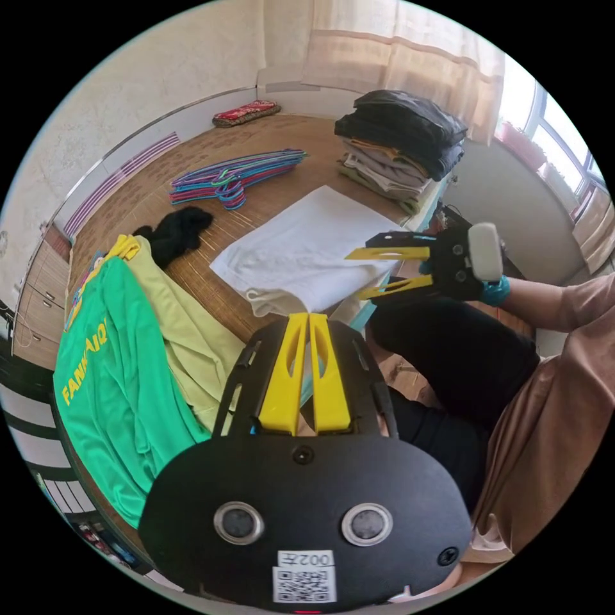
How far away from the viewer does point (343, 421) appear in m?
0.061

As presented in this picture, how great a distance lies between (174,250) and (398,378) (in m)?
1.041

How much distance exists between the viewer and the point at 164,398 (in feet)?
0.661

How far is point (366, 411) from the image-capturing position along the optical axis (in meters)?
0.063

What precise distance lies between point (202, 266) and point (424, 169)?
2.074 ft

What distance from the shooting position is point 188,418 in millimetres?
202

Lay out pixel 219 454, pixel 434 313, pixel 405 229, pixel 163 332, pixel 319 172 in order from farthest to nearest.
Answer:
pixel 319 172 → pixel 405 229 → pixel 434 313 → pixel 163 332 → pixel 219 454

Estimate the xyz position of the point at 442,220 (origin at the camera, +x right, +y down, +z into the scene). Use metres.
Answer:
(1.155, -0.807, 1.201)

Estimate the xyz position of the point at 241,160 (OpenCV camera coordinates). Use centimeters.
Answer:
(-23.4, -52.5, 46.6)

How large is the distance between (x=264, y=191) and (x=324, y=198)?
0.661 ft

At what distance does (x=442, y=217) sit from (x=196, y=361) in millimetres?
1881

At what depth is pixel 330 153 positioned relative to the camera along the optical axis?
0.645 m

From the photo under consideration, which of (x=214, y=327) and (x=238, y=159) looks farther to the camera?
(x=238, y=159)

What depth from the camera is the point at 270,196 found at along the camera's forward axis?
487 millimetres

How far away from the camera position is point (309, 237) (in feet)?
1.281

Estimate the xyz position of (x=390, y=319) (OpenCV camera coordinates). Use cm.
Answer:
(19.2, 1.7, 40.6)

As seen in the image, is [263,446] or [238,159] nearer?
[263,446]

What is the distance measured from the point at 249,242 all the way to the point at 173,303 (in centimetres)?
21.3

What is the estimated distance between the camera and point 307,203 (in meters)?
0.452

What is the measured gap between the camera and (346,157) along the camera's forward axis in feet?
1.753

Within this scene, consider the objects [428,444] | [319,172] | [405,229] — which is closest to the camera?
[428,444]

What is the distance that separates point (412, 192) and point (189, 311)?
2.203 ft

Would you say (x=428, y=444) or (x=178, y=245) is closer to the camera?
(x=428, y=444)
